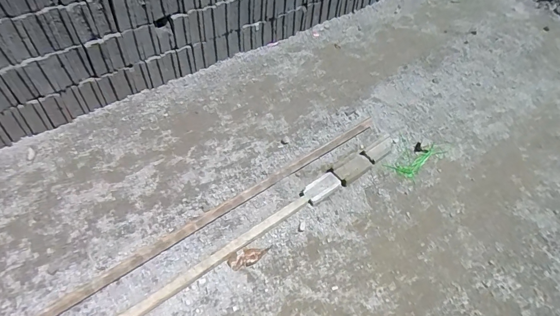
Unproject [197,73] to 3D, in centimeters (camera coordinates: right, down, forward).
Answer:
(-58.7, -59.4, 248.5)

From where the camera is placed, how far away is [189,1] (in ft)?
7.200

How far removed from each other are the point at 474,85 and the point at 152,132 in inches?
89.44

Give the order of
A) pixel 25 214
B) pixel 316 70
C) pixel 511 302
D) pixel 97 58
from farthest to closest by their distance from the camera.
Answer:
1. pixel 316 70
2. pixel 97 58
3. pixel 25 214
4. pixel 511 302

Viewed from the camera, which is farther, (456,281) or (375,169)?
(375,169)

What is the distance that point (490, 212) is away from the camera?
5.826ft

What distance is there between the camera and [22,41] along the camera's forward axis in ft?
5.838

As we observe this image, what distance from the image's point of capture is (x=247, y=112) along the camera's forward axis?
7.303 ft

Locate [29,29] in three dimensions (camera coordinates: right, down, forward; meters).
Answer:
(-1.237, -0.633, 1.736)

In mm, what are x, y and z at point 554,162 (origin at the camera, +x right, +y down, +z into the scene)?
(1613, 24, 2064)

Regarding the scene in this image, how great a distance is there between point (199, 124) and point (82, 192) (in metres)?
0.725

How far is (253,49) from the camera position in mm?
2707

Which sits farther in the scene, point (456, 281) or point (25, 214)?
point (25, 214)

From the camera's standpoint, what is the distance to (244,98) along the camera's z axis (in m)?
2.307

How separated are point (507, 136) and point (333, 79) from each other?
1.175m

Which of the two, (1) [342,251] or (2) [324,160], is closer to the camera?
(1) [342,251]

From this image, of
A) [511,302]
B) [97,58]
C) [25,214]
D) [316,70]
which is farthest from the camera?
[316,70]

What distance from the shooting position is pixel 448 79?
8.473 ft

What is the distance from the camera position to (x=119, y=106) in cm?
222.8

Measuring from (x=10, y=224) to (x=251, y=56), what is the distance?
1.820m

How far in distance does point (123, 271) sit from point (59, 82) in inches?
47.23

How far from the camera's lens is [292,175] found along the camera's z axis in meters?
1.836

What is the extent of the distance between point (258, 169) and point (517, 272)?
4.228 ft
